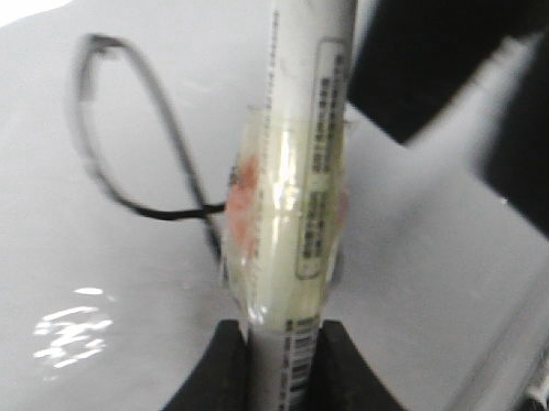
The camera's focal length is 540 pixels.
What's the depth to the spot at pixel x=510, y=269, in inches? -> 10 inches
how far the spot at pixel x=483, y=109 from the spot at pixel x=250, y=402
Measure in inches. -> 8 inches
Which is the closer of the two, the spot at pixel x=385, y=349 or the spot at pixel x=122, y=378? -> The spot at pixel x=122, y=378
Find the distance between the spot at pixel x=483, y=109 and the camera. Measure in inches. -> 10 inches
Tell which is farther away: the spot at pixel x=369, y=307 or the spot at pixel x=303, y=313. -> The spot at pixel x=369, y=307
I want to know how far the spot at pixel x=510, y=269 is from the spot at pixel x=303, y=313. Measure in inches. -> 7 inches
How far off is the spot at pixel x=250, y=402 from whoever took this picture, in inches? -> 4 inches
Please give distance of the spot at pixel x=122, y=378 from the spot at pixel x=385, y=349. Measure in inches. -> 3 inches
